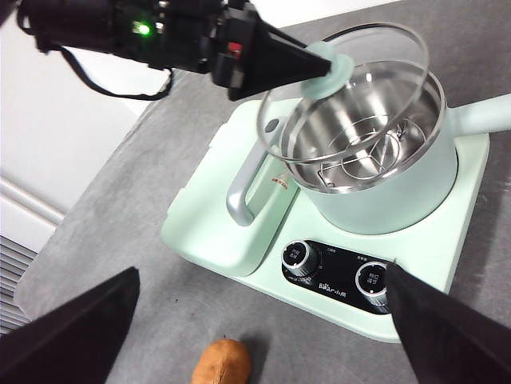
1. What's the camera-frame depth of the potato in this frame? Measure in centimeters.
~38 cm
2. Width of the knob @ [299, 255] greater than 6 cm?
no
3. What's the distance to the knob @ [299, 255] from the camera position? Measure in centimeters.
~37 cm
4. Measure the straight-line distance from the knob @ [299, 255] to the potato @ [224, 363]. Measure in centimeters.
~14 cm
